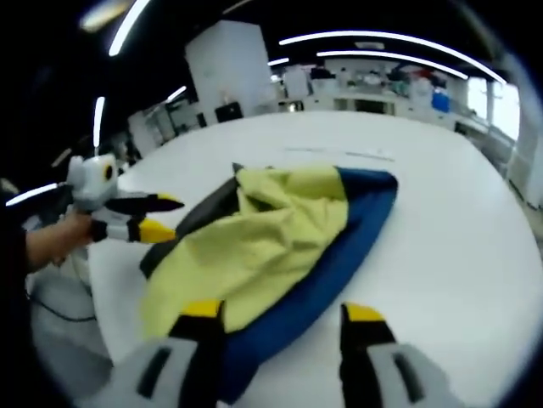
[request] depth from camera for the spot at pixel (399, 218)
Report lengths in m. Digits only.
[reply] 0.20
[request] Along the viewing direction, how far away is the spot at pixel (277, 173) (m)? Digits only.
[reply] 0.24
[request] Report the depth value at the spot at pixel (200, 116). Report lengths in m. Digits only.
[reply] 2.79
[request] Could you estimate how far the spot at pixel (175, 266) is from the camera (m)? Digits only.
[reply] 0.18
